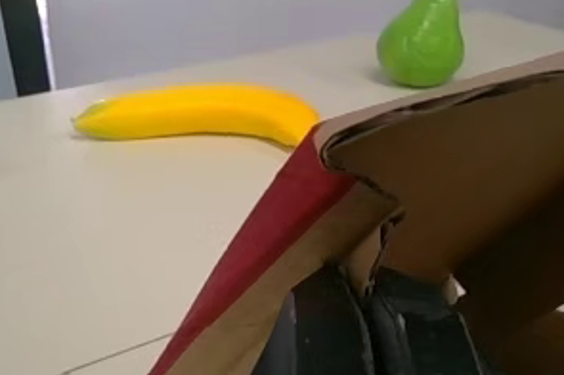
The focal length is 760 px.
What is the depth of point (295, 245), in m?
0.092
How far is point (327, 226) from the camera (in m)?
0.089
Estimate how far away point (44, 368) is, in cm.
33.1
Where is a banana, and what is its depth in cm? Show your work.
Location: (247, 110)
Opposite edges: (89, 108), (318, 117)
Span in the image = sqrt((318 - 89)**2 + (117 - 108)**2) = 229 px
True span ~ 17.2 cm
Distance from the camera = focal length * true span / span in the image = 760 * 17.2 / 229 = 57.1 cm
